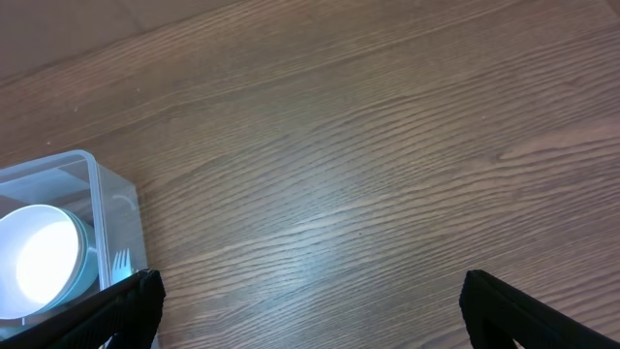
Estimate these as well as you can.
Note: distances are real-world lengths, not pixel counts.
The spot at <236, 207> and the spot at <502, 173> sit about 33.8 centimetres from each other.
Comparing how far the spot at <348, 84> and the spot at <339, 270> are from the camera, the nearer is the spot at <339, 270>.
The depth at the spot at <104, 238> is 30.9 centimetres.
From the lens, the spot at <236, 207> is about 40.7 centimetres away.
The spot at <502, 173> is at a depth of 39.0 centimetres.
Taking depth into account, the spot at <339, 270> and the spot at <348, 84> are 25.4 centimetres apart.
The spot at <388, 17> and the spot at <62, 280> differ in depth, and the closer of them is the spot at <62, 280>.
